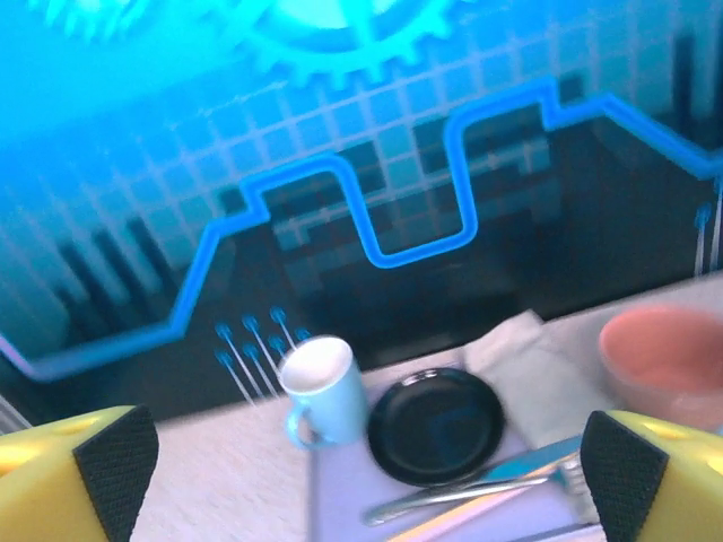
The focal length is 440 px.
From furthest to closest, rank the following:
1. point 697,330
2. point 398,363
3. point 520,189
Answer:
1. point 398,363
2. point 520,189
3. point 697,330

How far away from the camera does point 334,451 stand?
49.4 cm

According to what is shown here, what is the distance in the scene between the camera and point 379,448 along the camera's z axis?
0.46 m

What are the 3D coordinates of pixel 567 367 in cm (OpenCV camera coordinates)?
(21.5, 10.1, 45.6)

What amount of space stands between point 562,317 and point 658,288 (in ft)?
0.41

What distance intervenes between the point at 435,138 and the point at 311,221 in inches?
6.28

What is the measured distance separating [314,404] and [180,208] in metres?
0.25

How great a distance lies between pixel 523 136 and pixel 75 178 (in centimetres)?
46.7

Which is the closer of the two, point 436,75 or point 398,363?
point 436,75

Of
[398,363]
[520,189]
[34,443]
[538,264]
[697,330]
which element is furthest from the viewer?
[398,363]

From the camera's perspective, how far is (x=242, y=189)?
466mm

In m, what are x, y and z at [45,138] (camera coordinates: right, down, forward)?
(-0.311, -0.130, 0.428)

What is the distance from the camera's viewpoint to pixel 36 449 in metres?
0.07

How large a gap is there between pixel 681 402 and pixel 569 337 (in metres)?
0.19

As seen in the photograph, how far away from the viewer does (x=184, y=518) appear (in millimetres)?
485

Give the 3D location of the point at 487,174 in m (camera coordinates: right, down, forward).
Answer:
(0.136, -0.104, 0.474)

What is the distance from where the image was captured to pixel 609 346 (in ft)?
1.38

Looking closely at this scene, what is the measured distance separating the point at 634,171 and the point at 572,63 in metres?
0.14

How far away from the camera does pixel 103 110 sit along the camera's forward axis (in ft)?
1.37

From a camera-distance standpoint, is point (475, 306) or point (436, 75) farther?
point (475, 306)

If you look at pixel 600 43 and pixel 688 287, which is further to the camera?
pixel 688 287

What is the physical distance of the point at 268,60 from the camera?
16.03 inches

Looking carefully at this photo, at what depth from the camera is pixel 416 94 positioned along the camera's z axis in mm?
429
